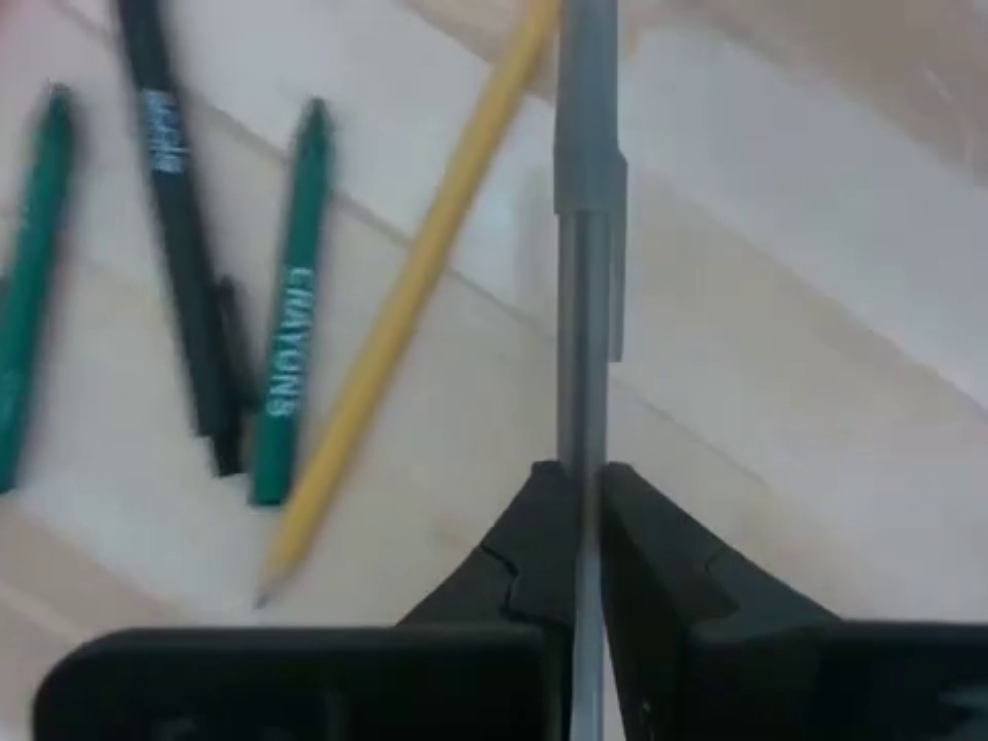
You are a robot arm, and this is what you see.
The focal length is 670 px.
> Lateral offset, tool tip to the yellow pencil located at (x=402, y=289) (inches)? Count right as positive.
-1.4
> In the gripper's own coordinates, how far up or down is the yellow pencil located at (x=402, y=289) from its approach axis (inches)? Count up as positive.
0.9
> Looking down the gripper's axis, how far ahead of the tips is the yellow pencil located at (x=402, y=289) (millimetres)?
48
